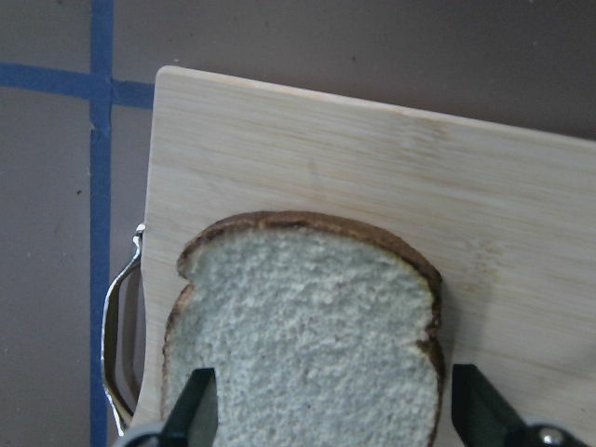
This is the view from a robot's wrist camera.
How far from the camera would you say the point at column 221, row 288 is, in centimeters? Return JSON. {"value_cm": 15.4}
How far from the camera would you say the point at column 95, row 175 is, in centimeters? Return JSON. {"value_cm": 18.7}
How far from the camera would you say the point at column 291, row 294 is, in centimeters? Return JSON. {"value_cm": 14.7}
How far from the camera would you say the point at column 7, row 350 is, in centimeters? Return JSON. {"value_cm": 22.7}
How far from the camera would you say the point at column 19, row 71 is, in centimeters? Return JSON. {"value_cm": 18.4}
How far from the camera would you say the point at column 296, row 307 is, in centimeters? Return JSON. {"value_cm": 14.8}
